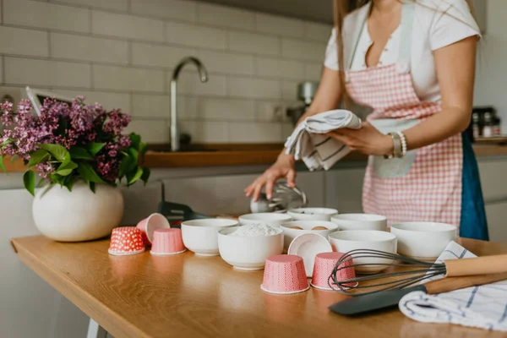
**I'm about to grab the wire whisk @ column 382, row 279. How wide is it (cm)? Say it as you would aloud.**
Six centimetres

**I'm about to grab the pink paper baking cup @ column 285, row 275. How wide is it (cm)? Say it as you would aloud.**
Seven centimetres

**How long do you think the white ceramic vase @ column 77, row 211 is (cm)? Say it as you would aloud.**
Twenty centimetres

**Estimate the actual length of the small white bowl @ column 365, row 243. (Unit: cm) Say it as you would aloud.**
Twelve centimetres

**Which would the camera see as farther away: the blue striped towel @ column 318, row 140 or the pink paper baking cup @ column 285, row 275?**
The blue striped towel

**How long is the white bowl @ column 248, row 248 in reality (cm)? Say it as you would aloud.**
Eleven centimetres

